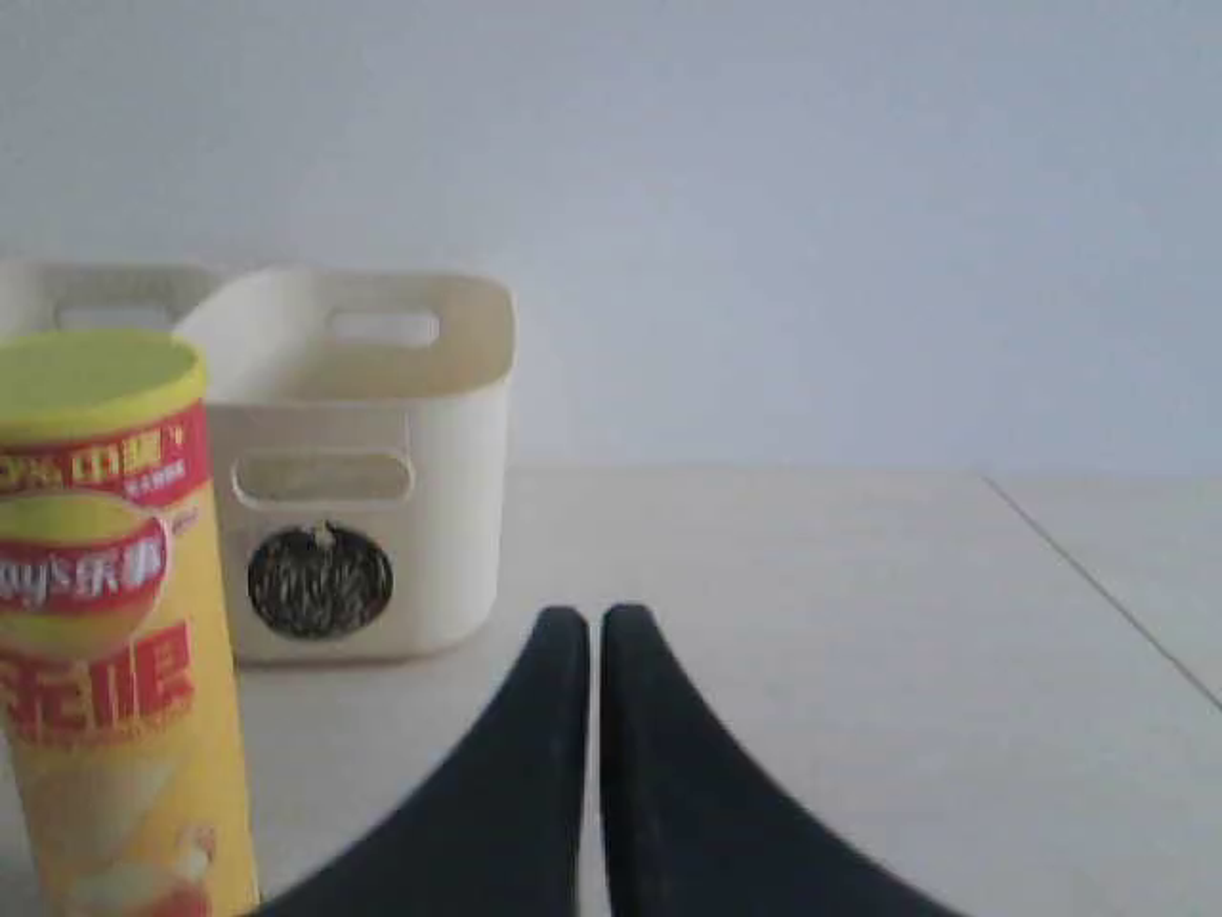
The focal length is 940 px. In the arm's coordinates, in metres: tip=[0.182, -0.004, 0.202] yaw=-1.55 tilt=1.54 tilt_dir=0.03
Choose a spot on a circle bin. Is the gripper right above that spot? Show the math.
Circle bin: at (329, 549)
Where the gripper would land: below the picture
Gap right in the picture: about -0.125 m
Gap up in the picture: about 0.290 m
Picture right, in the arm's axes = (cos(yaw), sin(yaw)) = (cos(-1.55), sin(-1.55)) = (0.021, -1.000)
Picture up, in the arm's axes = (-sin(yaw), cos(yaw)) = (1.000, 0.021)
Move = gap right * picture right + gap up * picture up = -0.125 * (0.021, -1.000) + 0.290 * (1.000, 0.021) = (0.287, 0.131) m
New position = tip + move = (0.182, -0.004) + (0.287, 0.131) = (0.469, 0.127) m
Length of the move = sqrt(0.287^2 + 0.131^2) = 0.315 m
Lined up (within 0.02 m)? 0.315 >= 0.02, so no
